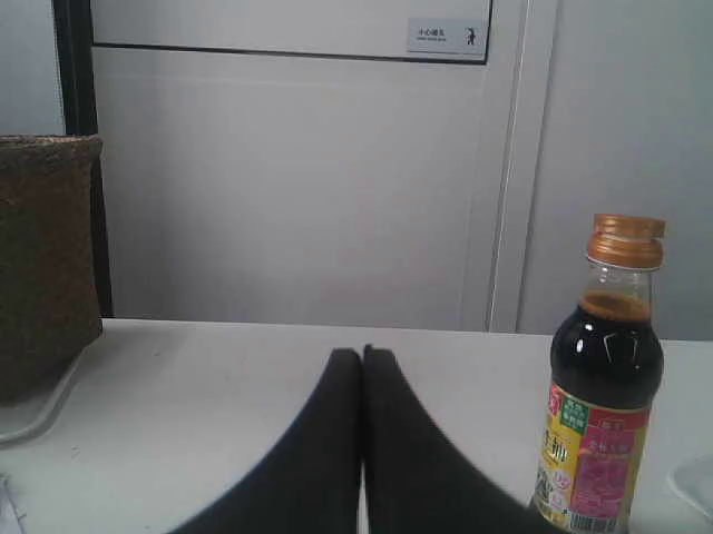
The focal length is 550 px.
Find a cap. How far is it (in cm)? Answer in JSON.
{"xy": [625, 239], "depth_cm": 31.7}
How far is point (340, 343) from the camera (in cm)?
69.0
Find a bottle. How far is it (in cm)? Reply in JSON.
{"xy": [605, 355], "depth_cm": 32.5}
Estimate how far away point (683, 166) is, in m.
1.075
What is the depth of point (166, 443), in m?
0.480
